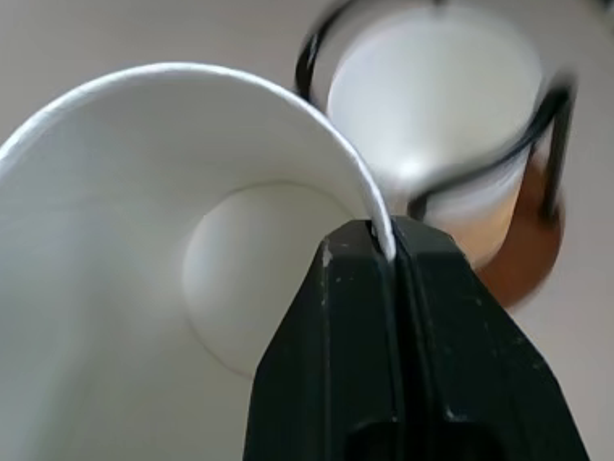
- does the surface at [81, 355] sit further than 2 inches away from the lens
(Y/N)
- Y
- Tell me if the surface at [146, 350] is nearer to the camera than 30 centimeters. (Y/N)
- Y
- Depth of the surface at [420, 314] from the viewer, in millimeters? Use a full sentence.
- The surface at [420, 314] sits 70 millimeters from the camera.
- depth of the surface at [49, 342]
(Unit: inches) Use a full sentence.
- Along the camera's viewing axis, the surface at [49, 342] is 4.4 inches out.
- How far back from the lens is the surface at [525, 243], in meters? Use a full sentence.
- In camera coordinates, the surface at [525, 243] has a depth of 0.288 meters.
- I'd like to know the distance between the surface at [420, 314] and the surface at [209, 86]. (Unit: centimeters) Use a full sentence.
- The surface at [209, 86] lies at a distance from the surface at [420, 314] of about 4.3 centimeters.
